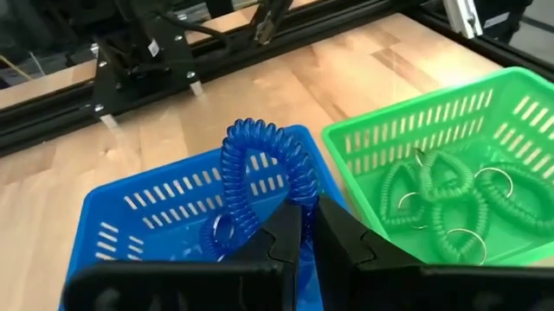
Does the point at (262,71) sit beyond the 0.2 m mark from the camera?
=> Yes.
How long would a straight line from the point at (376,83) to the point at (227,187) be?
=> 0.244 m.
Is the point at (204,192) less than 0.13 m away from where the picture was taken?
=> No.
